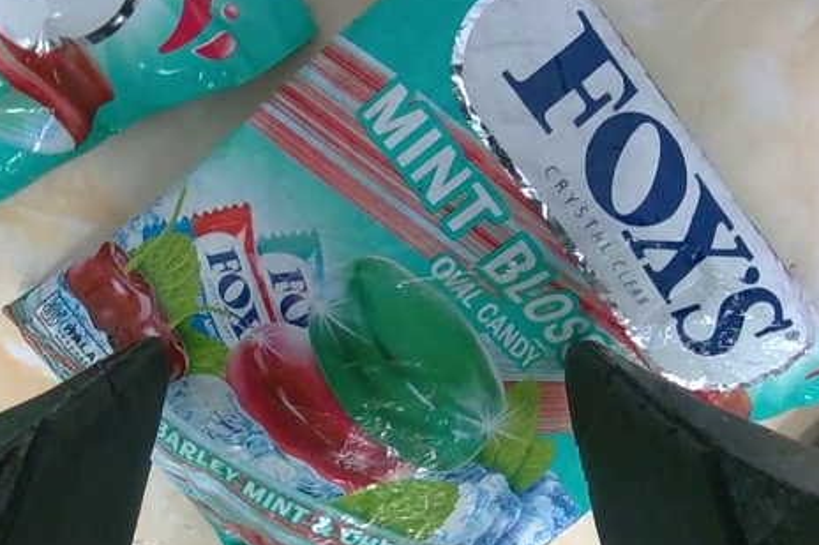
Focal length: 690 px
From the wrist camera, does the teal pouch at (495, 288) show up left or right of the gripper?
Right, that's it.

